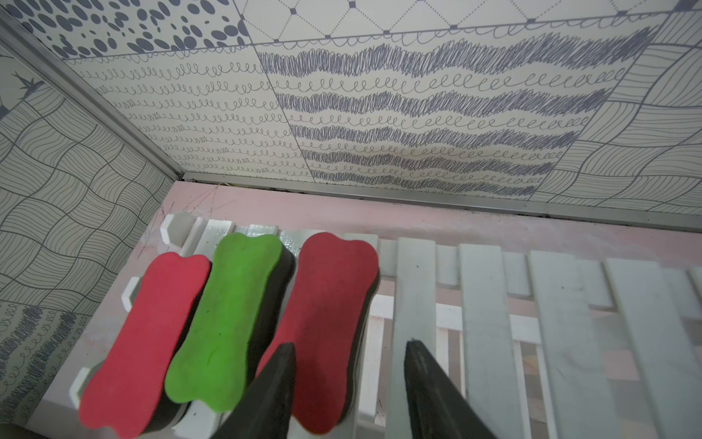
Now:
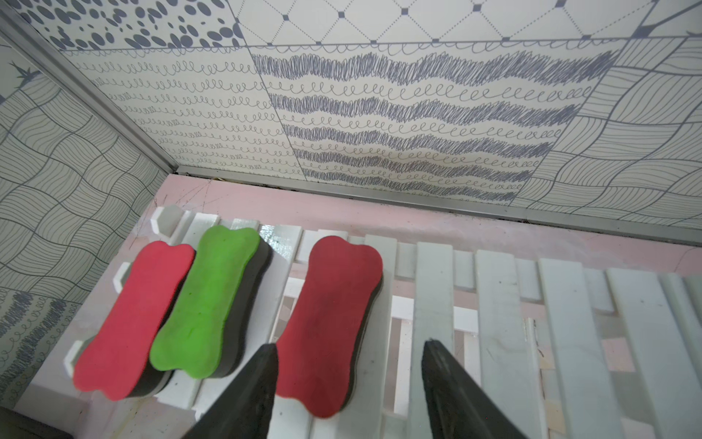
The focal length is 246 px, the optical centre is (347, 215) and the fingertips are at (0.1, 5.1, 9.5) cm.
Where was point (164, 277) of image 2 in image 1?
[178, 293]
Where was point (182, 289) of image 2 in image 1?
[198, 306]
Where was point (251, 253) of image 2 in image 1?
[274, 263]
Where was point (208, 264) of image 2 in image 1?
[226, 277]
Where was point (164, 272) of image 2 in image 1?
[177, 287]
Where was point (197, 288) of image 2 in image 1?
[215, 305]
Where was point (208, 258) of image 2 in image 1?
[225, 269]
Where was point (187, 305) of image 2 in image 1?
[205, 325]
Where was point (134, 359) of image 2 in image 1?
[147, 389]
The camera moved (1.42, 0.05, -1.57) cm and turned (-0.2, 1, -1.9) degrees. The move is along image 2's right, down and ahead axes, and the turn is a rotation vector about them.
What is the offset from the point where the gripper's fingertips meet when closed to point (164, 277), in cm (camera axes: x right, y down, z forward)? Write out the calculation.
Same point in image 1: (178, 293)
Lens distortion: small
Corrected for the turn = (178, 293) rotated by (0.2, -1, 1.9) degrees = (169, 287)
Shift in y = 287 − 277 = 10 px
Pixels from centre = 287 − 215 = 72 px
Depth = (focal length × move down − pixels from centre × move ahead) ÷ shift = (246 × 0.05 − 72 × (-1.57)) ÷ 10 = (12.3 − (-113.04)) ÷ 10 = 125.34 ÷ 10 = 12.5 cm
Right of the camera ≈ -9.3 cm
Down from the camera ≈ 3.0 cm
From the fingertips = (right, down, depth) − fingertips = (-9.3, 3.0, 12.5) − (0.1, 5.1, 9.5) = (-9.4, -2.1, 3.0) cm
Between the fingers? no
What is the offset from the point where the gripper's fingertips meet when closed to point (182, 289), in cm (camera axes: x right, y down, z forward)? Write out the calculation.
Same point in image 1: (198, 306)
Lens distortion: small
Corrected for the turn = (198, 306) rotated by (0.2, -1, 1.9) degrees = (189, 301)
Shift in y = 301 − 289 = 12 px
Pixels from centre = 301 − 215 = 86 px
Depth = (focal length × move down − pixels from centre × move ahead) ÷ shift = (246 × 0.05 − 86 × (-1.57)) ÷ 12 = (12.3 − (-135.02)) ÷ 12 = 147.32 ÷ 12 = 12.3 cm
Right of the camera ≈ -8.3 cm
Down from the camera ≈ 3.5 cm
From the fingertips = (right, down, depth) − fingertips = (-8.3, 3.5, 12.3) − (0.1, 5.1, 9.5) = (-8.4, -1.6, 2.8) cm
Between the fingers? no
